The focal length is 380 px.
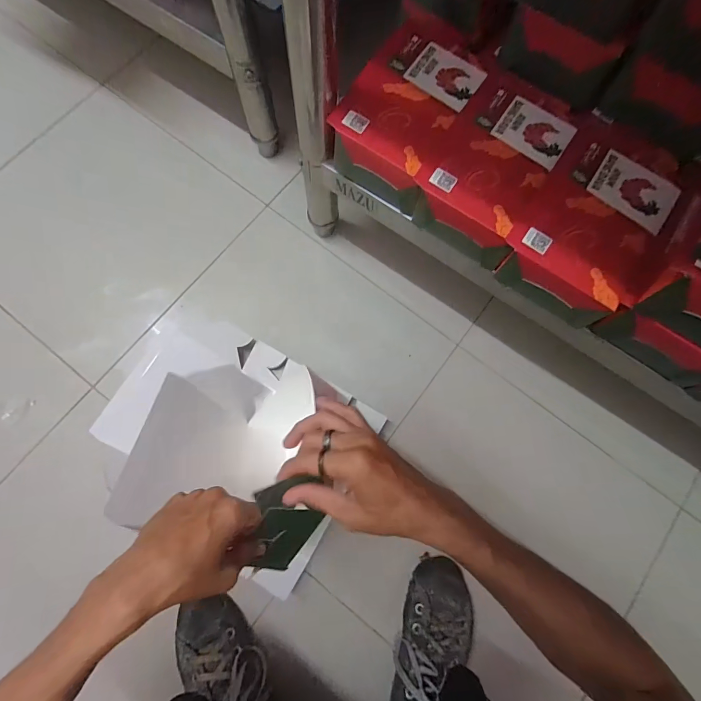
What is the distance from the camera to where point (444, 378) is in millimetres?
597

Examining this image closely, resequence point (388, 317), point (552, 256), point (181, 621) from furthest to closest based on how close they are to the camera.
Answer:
point (388, 317) > point (181, 621) > point (552, 256)

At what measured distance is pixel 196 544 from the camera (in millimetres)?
265

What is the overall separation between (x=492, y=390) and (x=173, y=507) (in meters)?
0.476

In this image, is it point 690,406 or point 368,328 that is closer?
point 690,406

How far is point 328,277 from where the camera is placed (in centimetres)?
69.0

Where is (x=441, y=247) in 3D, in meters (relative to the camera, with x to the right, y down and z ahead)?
(0.110, -0.125, 0.461)

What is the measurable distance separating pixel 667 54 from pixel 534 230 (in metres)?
0.196

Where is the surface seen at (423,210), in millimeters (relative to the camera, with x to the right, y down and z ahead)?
(80, -152, 414)

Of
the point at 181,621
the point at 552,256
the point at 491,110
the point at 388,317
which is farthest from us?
the point at 388,317

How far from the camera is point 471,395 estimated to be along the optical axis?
1.957ft

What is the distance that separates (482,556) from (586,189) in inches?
14.14

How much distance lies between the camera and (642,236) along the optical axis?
37.8cm

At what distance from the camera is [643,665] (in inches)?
10.64

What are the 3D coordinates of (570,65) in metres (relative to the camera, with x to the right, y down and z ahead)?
(0.225, -0.291, 0.387)

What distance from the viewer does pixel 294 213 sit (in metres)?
0.654

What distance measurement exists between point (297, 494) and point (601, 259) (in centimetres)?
36.1

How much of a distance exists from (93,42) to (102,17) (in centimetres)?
5.6

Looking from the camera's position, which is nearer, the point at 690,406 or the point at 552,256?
the point at 552,256

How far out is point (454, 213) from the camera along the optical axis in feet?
1.279

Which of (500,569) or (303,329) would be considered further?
(303,329)

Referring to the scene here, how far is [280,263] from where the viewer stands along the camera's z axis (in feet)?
2.211

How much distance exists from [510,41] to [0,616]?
0.965 metres
